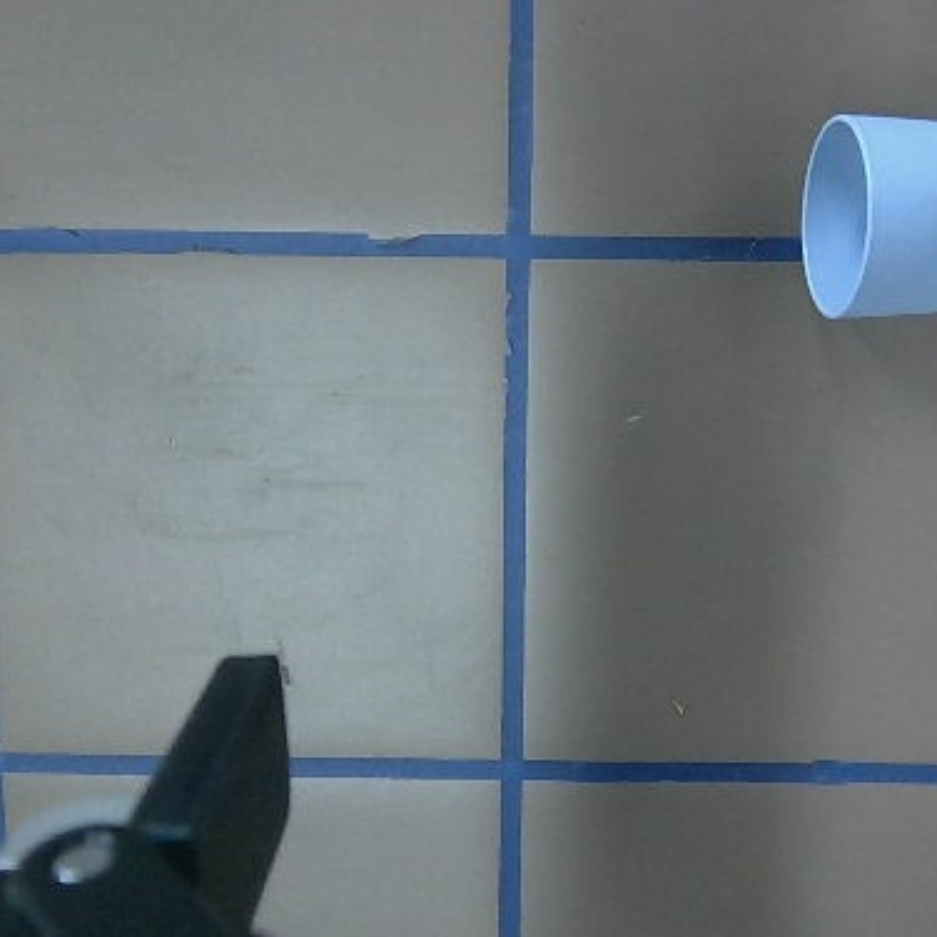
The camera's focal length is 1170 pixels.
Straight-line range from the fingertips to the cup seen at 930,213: 30 cm.
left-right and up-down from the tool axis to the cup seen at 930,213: 12 cm to the right, then 5 cm up.
